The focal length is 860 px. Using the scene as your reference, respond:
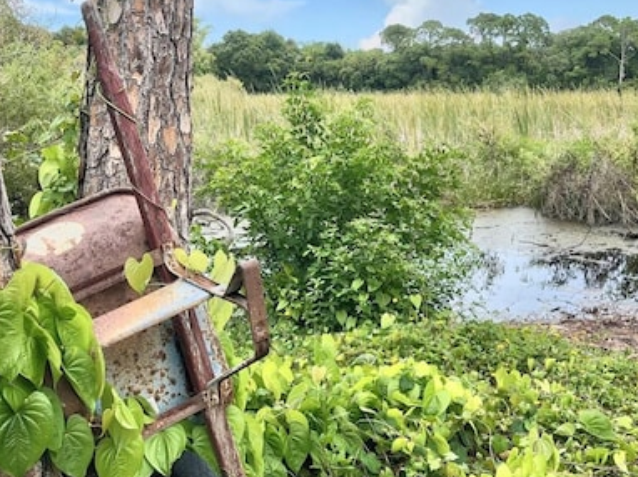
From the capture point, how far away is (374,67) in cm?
2033

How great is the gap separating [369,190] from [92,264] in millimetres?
3368

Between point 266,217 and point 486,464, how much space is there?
8.73 ft

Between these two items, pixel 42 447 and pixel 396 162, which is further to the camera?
pixel 396 162

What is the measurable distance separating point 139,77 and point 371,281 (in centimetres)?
218

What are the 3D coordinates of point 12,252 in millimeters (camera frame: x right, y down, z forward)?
(-649, 30, 1783)

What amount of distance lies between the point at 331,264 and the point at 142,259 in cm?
302

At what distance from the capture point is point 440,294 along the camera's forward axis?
5.23m

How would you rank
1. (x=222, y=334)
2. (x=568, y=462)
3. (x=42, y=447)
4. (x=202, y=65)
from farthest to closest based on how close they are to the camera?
(x=202, y=65), (x=568, y=462), (x=222, y=334), (x=42, y=447)

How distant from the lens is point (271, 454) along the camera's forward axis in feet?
8.16

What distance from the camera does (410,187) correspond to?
17.7 feet

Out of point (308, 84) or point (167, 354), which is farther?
point (308, 84)

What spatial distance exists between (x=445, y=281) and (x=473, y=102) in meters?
8.57

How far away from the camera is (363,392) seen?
2.84 m

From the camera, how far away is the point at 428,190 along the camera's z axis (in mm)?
5408

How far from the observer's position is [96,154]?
2806mm

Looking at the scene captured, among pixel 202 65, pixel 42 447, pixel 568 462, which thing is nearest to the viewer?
pixel 42 447

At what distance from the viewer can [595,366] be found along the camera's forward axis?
4097 millimetres

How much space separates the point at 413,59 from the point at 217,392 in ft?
63.7

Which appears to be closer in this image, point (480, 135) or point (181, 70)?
point (181, 70)

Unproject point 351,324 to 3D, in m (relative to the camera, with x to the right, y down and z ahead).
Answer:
(0.18, 0.47, 4.76)

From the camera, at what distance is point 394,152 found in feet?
18.6

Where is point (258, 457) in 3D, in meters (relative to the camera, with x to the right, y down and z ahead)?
(-0.16, 0.58, 2.26)
